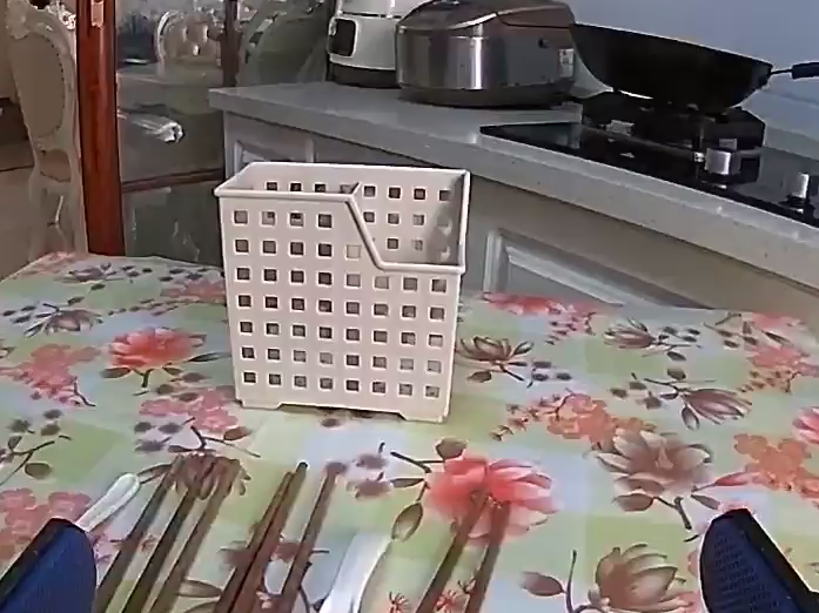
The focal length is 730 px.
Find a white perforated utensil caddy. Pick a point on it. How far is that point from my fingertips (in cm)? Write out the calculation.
Where the fingertips would meet: pixel (406, 522), depth ≈ 12.9 cm
White perforated utensil caddy: pixel (346, 264), depth ≈ 42.9 cm
Ahead = object depth - fingertip depth = 42.9 - 12.9 = 30.0 cm
Right of the fingertips ≈ -3.3 cm
Down from the fingertips ≈ -7.1 cm
Total distance = sqrt(ahead^2 + right^2 + down^2) = sqrt(30.0^2 + (-3.3)^2 + (-7.1)^2) = 31.0 cm
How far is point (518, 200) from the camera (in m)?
0.90
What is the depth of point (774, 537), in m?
0.36
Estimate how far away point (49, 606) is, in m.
0.09
